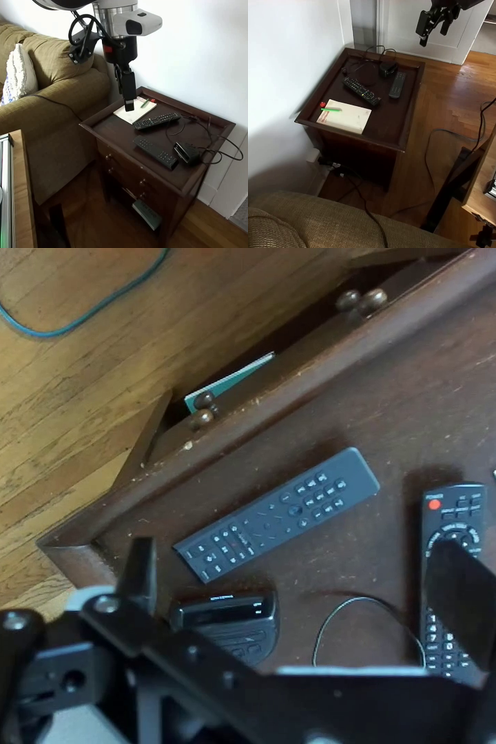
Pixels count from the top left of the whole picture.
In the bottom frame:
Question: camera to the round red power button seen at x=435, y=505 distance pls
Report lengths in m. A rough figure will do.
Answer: It's about 0.40 m away.

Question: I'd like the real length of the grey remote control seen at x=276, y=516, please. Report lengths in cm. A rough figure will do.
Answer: 17 cm or so.

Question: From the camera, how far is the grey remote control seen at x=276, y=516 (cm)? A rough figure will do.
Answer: Looks like 41 cm.

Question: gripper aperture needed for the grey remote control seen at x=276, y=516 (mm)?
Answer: About 45 mm.

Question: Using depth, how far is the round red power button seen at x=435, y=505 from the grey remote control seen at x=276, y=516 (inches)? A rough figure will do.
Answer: Straight line: 5 in.

